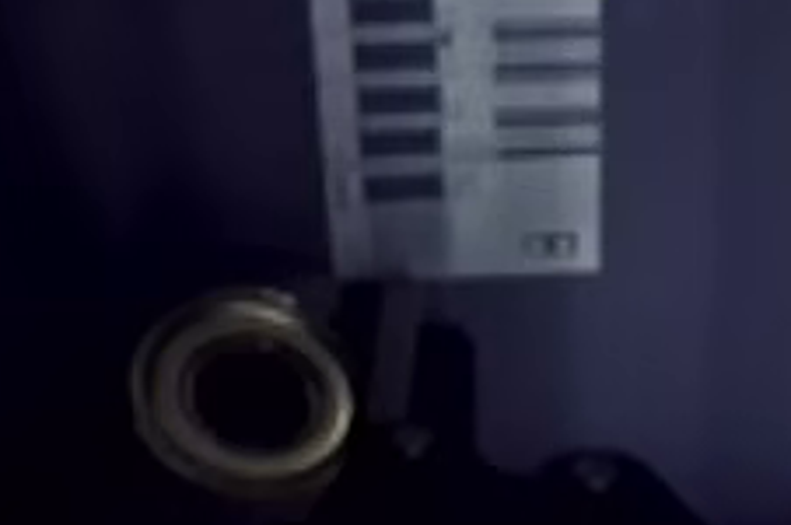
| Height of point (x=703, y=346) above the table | 0 centimeters |
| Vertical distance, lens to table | 16 centimeters |
